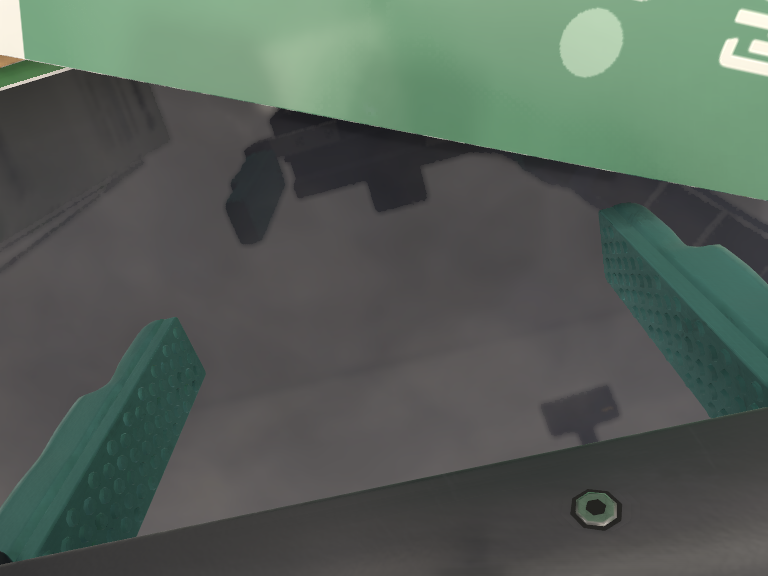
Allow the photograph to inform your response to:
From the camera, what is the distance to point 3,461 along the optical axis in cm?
24.0

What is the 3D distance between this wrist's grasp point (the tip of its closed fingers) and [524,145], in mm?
54

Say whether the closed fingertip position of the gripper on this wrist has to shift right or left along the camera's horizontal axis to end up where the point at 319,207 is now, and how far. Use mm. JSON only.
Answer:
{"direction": "left", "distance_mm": 22}

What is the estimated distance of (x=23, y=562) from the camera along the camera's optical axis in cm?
7.1

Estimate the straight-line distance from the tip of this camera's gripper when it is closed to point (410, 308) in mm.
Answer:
56

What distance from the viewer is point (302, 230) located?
19.3cm

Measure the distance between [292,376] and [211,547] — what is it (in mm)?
157

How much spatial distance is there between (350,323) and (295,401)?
4.2 centimetres

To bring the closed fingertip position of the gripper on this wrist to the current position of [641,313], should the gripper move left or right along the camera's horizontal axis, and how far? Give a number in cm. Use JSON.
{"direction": "right", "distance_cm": 5.5}

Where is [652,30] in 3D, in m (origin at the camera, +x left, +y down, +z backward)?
(-0.051, -0.049, -0.110)

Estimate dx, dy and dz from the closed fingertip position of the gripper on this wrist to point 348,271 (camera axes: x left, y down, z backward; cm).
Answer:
(1.3, -0.8, -4.8)

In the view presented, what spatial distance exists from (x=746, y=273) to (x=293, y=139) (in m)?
0.13

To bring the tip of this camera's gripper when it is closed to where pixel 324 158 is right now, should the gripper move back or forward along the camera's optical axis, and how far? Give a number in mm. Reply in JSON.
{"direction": "forward", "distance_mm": 29}

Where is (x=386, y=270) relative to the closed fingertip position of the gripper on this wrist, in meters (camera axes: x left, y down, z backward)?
(0.000, -0.008, -0.048)

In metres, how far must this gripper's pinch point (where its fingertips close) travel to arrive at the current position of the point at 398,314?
0.06

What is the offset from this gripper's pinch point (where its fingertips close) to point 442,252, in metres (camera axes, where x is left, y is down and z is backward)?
(-0.019, -0.014, -0.045)

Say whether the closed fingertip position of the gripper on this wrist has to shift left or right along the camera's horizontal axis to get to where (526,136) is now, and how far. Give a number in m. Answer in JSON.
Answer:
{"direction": "right", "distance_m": 0.028}

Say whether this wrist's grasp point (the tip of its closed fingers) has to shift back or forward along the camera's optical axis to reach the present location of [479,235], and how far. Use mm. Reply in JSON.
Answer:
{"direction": "forward", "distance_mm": 42}

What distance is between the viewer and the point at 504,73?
4.45 inches

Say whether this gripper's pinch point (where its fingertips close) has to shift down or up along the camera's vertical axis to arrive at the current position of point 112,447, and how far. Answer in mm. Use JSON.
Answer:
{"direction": "down", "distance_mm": 29}
